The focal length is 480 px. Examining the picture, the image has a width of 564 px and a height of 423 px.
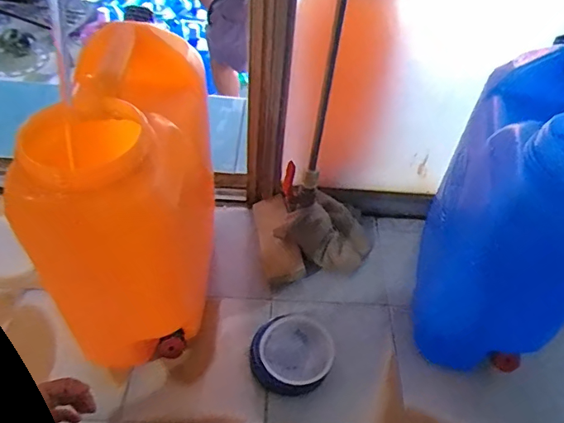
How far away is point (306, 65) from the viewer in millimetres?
699

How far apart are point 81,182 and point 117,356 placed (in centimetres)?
31.9

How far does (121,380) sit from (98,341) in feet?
0.36

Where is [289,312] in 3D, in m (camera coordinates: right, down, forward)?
(0.013, 0.166, 0.794)

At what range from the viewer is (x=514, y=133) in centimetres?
55.3

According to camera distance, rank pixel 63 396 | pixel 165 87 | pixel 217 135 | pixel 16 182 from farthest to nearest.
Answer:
pixel 217 135, pixel 165 87, pixel 63 396, pixel 16 182

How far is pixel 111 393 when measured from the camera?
2.261ft

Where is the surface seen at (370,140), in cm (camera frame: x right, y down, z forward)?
(16.6, -13.3, 88.0)

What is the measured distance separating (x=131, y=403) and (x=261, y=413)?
0.18 m

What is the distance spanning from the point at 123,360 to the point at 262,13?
52.2 cm

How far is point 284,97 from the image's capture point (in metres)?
0.76

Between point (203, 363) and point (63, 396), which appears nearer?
point (63, 396)

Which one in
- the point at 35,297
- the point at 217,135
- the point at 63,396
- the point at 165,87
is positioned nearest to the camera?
the point at 63,396

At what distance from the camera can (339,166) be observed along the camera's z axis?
2.955 feet

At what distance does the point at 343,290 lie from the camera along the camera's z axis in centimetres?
83.9

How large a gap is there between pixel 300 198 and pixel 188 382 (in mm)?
334

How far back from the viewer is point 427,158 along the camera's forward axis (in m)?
0.87

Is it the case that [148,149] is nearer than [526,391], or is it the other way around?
[148,149]

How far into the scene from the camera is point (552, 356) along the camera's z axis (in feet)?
2.51

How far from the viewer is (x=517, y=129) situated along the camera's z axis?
0.55 metres

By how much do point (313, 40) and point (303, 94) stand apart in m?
0.09

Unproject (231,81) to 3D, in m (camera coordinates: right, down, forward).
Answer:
(-0.253, -0.663, 2.417)

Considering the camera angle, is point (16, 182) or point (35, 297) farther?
point (35, 297)
